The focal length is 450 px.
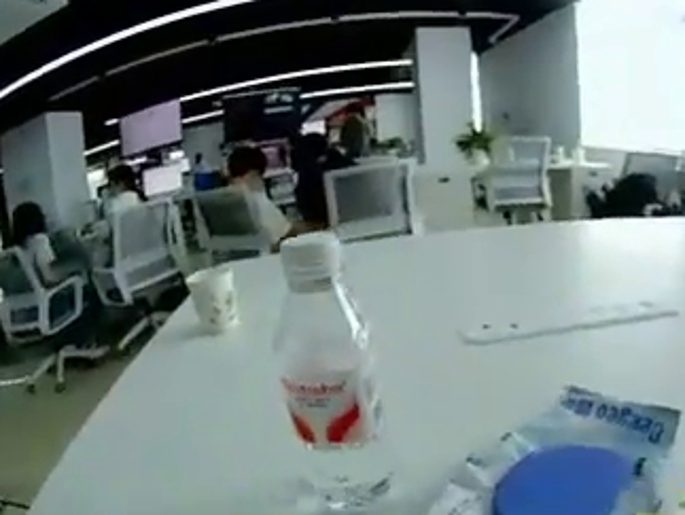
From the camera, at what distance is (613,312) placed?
48.8 centimetres

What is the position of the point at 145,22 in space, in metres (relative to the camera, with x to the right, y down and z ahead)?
(-1.944, -2.238, 3.515)

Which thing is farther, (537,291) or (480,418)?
(537,291)

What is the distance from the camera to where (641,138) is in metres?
3.116

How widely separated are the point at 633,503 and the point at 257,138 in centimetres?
326.5

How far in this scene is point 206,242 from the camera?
8.623ft

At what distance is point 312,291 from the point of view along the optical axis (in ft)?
0.769

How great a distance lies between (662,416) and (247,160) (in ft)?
7.944

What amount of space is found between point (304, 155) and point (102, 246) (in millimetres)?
1393

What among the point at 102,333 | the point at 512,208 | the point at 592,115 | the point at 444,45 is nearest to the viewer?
the point at 102,333

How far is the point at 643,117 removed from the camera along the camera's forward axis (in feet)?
10.000

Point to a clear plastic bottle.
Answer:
(323, 376)

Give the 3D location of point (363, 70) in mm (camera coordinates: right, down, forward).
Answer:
(172, -2436, 5516)

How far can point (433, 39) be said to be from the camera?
5221 millimetres

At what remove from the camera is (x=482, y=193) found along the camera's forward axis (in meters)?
3.241

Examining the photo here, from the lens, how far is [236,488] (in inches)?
11.91

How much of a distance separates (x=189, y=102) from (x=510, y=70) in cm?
418.0

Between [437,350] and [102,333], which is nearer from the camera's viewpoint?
[437,350]

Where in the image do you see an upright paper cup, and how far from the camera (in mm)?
(213, 297), 615 mm

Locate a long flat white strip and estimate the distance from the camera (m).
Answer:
(565, 323), 0.482 m
